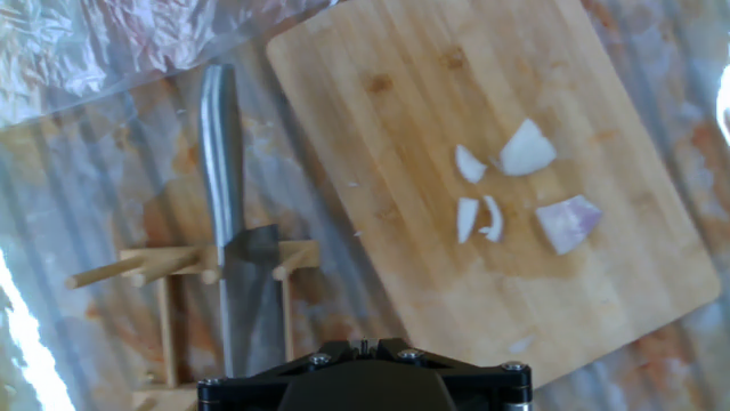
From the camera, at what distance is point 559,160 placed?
0.40m

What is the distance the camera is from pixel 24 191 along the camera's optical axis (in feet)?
1.42

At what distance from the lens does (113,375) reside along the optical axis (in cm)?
43.4

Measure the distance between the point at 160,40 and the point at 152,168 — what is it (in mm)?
104

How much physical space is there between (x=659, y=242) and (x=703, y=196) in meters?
0.06

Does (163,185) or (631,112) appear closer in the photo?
(631,112)

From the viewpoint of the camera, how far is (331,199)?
16.78 inches

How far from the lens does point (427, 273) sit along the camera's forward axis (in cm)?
40.9

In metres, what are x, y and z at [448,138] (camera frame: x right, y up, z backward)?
(0.063, 0.058, -0.405)

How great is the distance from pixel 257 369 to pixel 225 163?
0.15 m

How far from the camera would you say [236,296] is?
0.34 metres

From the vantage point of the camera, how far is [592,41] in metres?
0.40

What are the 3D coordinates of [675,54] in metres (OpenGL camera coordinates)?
(0.247, 0.128, -0.417)

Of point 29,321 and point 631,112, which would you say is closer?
point 631,112

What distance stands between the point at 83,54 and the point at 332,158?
0.22 m

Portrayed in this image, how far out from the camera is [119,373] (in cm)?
43.4

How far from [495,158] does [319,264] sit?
0.17m

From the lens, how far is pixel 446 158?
0.41m

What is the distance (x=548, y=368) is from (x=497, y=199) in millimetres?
140

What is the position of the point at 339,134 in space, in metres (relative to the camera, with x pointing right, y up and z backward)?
(-0.024, 0.062, -0.408)

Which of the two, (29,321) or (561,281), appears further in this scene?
(29,321)
